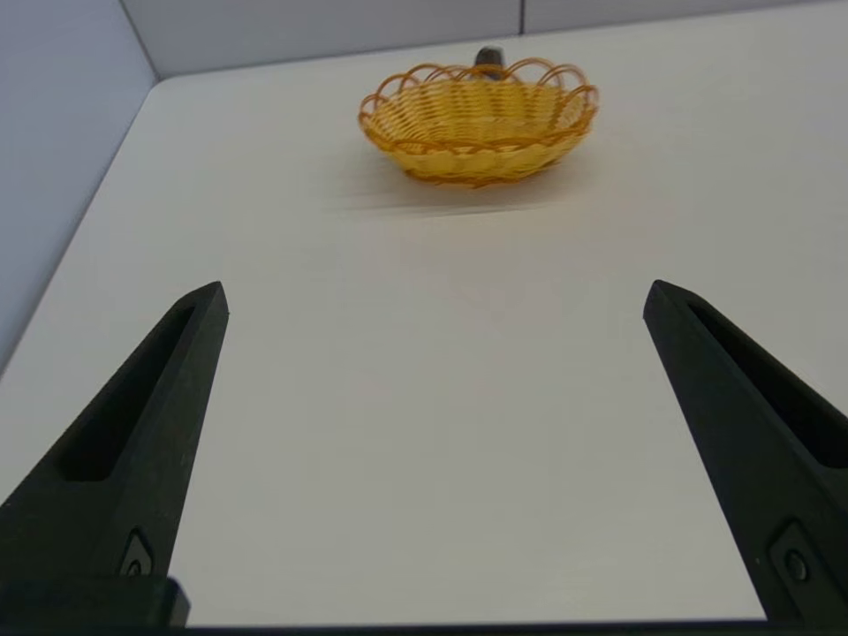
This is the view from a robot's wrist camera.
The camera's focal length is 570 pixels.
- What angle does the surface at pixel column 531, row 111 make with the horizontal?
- 52°
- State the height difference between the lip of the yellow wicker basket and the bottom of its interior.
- 4 cm
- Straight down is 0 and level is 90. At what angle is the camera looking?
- 39°
